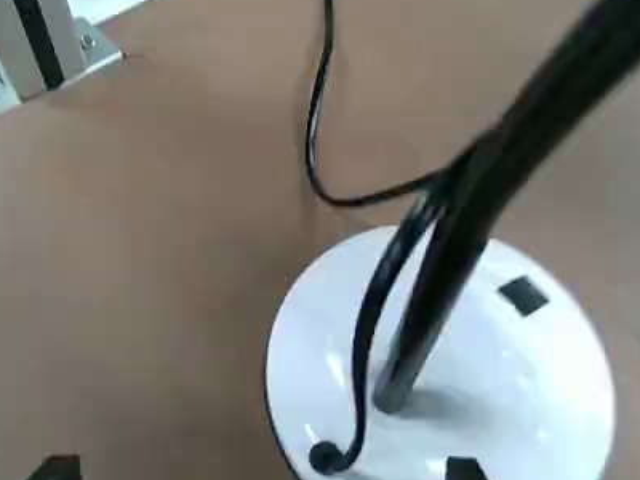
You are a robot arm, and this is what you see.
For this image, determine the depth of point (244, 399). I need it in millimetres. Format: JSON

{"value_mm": 245}

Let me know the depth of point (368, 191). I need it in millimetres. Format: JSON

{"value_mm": 308}

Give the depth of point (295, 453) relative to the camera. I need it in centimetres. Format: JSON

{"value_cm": 23.1}

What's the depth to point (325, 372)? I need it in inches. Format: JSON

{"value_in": 9.8}

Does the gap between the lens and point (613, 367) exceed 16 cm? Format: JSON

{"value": true}

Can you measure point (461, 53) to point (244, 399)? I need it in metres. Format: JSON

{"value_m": 0.242}

